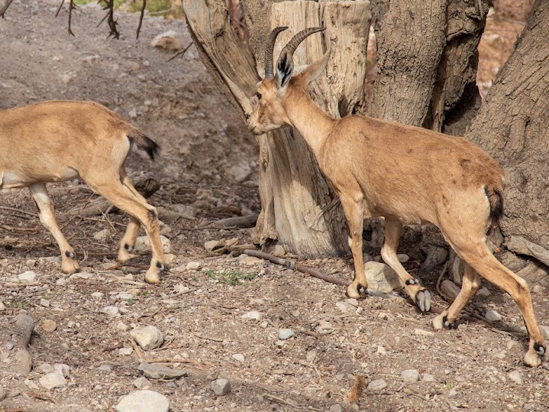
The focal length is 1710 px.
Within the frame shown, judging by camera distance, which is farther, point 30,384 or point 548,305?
point 548,305

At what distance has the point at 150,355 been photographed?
36.1 feet

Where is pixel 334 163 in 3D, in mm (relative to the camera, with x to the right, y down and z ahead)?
(452, -315, 12850)

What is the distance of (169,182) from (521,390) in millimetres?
8938

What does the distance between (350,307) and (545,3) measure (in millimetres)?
2922

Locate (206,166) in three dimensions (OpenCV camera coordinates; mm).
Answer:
(-809, -473, 20355)

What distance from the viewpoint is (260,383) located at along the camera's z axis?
1060 cm

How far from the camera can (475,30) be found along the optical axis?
13.9 m

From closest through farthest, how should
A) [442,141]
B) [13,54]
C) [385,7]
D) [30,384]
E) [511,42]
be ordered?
[30,384], [442,141], [385,7], [13,54], [511,42]

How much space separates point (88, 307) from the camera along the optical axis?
1223cm

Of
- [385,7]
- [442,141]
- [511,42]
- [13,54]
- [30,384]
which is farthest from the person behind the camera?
[511,42]

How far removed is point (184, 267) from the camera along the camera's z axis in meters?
14.1

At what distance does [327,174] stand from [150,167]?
22.3 ft

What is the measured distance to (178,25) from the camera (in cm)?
2503

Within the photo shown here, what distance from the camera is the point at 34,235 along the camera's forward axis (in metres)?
15.6

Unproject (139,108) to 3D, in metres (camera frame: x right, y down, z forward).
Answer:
(-1.66, -1.20, 21.00)

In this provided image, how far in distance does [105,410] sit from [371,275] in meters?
4.33

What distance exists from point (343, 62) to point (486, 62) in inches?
745

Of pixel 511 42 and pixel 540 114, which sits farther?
pixel 511 42

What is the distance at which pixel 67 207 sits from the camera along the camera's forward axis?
16.9m

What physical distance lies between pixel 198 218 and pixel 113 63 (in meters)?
5.72

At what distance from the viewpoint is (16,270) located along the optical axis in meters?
13.7

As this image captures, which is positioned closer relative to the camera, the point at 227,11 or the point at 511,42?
the point at 227,11
